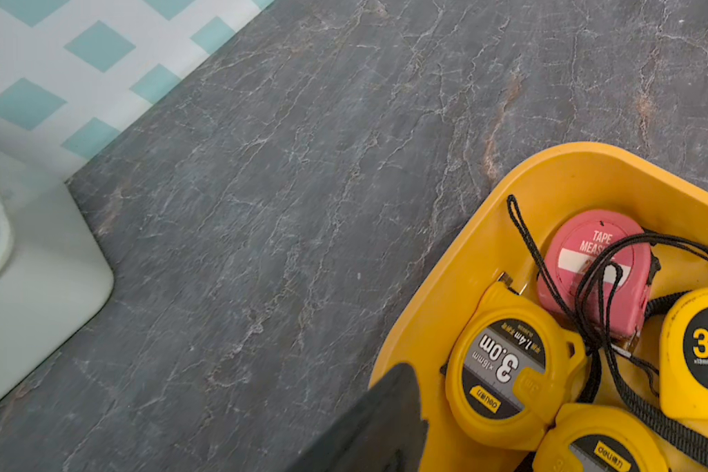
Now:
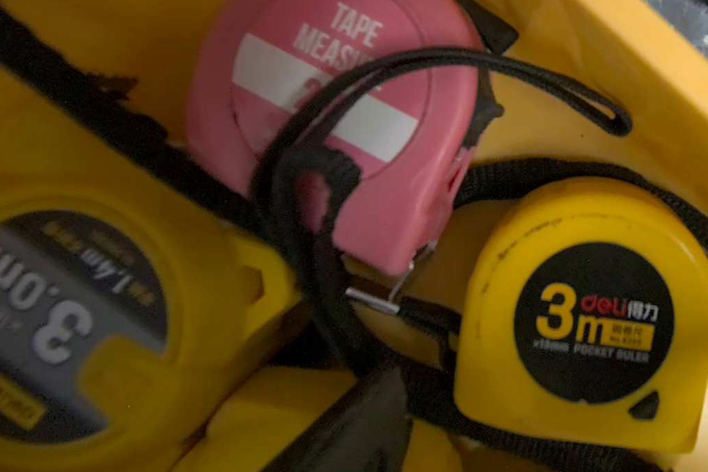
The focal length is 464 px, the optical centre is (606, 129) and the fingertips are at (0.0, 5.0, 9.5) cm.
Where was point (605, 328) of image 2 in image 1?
out of view
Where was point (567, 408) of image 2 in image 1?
out of view
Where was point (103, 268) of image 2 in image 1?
[522, 339]
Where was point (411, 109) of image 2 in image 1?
[627, 263]
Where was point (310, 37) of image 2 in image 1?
[585, 245]
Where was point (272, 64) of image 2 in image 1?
[572, 257]
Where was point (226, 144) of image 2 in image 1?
[559, 291]
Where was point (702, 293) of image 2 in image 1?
out of view
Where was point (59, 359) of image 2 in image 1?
[505, 380]
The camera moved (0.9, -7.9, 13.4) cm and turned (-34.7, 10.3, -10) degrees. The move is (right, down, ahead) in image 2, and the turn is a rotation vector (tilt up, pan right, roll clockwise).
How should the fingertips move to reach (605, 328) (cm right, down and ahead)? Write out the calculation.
Same point in image 1: out of view, so can't triangulate
Depth by eye: about 9.9 cm
Right of the camera: about 0.0 cm
Down from the camera: about 4.0 cm
Offset = (right, down, depth) - fingertips = (0.0, 4.0, 9.9) - (0.0, 5.0, 9.5) = (0.0, -1.0, 0.4) cm
Between the fingers? maybe
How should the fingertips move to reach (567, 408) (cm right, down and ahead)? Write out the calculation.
Same point in image 1: out of view, so can't triangulate
Depth by eye: about 10.0 cm
Right of the camera: about -0.8 cm
Down from the camera: about 5.6 cm
Offset = (right, down, depth) - fingertips = (-0.8, 5.6, 10.0) - (0.0, 5.0, 9.5) = (-0.8, 0.6, 0.5) cm
Between the fingers? yes
